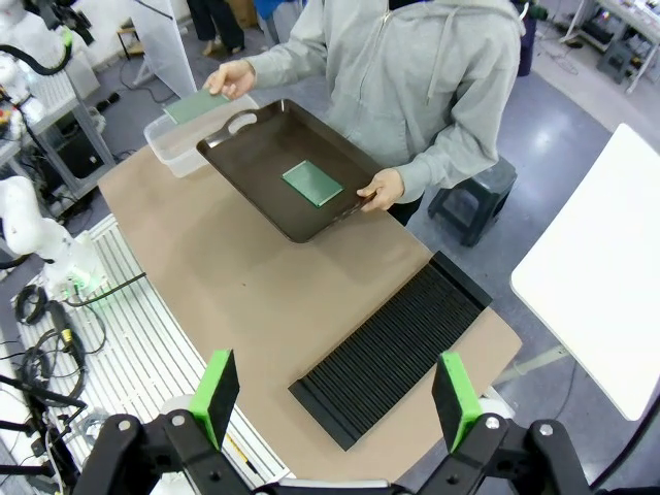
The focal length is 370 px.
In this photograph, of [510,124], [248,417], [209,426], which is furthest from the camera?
[510,124]

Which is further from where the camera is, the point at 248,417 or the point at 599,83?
the point at 599,83

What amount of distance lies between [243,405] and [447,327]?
0.488 meters

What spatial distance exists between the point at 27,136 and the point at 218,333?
5.264ft

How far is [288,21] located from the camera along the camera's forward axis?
2.090 m

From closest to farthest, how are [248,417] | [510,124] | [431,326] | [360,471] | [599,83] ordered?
[360,471]
[248,417]
[431,326]
[510,124]
[599,83]

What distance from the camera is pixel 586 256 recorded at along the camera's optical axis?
903mm

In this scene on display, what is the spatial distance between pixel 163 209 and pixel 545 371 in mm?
1828

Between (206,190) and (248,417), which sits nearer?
(248,417)

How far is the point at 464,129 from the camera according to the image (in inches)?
29.51

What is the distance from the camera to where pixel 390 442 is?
712mm

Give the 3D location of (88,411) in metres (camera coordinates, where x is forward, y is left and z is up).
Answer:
(0.837, 0.695, -0.450)

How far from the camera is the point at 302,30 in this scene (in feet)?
2.700

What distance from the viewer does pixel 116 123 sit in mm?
2323

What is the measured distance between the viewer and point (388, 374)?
0.763 m

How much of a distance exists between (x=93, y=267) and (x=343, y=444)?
913mm

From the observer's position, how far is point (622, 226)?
0.953 metres

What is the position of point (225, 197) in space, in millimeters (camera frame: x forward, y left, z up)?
(989, 289, 161)

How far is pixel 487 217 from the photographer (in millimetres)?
1719

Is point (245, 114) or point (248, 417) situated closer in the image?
point (248, 417)

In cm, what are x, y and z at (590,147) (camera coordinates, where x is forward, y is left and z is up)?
(234.1, -207.6, 85.7)

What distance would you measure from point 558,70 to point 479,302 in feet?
10.929

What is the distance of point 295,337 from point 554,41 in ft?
13.953
